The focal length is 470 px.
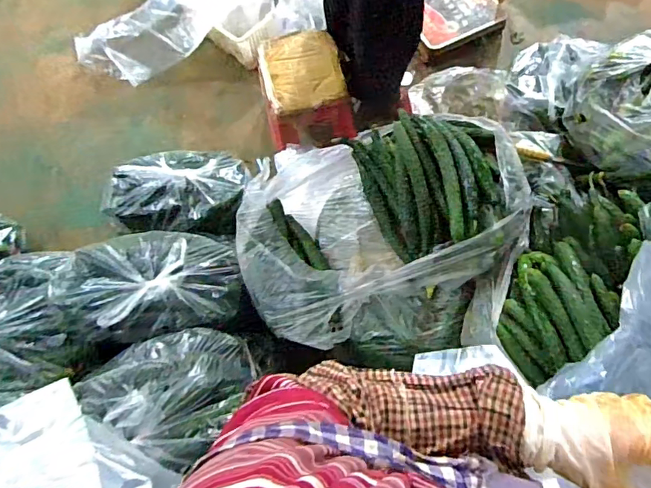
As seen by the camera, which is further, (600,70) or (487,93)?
(487,93)

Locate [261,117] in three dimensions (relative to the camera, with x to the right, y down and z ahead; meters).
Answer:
(-0.204, -0.421, 1.602)

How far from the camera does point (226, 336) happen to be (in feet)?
3.36

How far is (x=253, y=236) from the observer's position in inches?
42.99

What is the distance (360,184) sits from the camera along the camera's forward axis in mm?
1108

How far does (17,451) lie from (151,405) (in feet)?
0.61

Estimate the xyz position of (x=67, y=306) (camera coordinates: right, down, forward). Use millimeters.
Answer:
(-511, 125, 1028)

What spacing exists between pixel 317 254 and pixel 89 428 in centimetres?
55.0

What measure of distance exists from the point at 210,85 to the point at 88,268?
88.6 cm

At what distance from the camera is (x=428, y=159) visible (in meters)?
0.94

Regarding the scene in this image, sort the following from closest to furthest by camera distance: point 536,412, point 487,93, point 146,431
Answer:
point 536,412, point 146,431, point 487,93

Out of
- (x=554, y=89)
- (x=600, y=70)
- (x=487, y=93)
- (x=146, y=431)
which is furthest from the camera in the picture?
(x=487, y=93)

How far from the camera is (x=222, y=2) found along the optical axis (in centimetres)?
162.1

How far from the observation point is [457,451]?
1.128 feet

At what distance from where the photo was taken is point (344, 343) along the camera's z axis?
979 mm

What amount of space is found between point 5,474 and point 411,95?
4.489 ft

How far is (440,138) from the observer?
937 millimetres

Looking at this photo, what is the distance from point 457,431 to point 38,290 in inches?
41.94

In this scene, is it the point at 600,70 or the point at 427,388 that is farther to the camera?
the point at 600,70

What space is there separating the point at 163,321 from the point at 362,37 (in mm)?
873

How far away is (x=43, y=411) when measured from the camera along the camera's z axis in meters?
0.74

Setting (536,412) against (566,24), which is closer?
(536,412)

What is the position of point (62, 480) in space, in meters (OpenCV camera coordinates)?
(-0.351, 0.322, 0.697)
